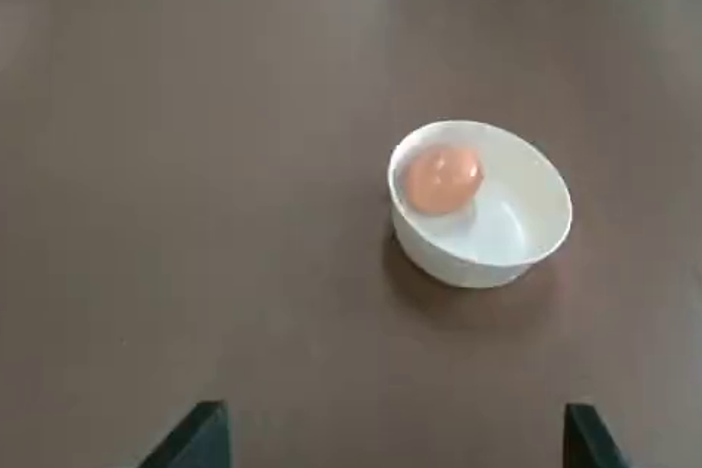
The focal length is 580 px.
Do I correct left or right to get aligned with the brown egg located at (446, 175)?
Easy: right.
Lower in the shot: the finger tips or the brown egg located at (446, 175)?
In the shot, the finger tips appear lower than the brown egg located at (446, 175).
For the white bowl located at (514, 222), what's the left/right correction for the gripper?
Something like 6.2 centimetres to the right.
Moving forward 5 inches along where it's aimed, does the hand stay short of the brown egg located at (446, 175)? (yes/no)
Yes
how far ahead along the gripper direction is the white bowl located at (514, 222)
Roughly 24.8 centimetres.
